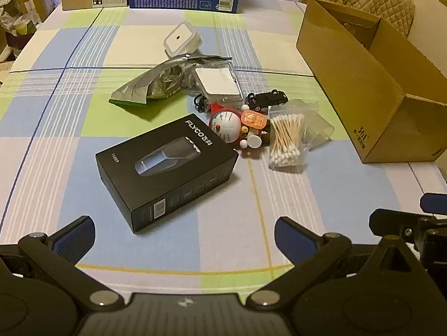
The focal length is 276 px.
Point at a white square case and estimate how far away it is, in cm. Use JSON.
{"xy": [218, 83], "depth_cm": 38.5}
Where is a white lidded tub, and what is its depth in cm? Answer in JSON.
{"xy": [181, 40], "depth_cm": 46.3}
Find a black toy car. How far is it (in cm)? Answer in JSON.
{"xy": [268, 99], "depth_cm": 40.3}
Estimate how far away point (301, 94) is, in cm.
45.5
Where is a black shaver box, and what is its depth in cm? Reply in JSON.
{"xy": [167, 172], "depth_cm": 27.1}
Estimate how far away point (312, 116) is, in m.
0.36
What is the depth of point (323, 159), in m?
0.36
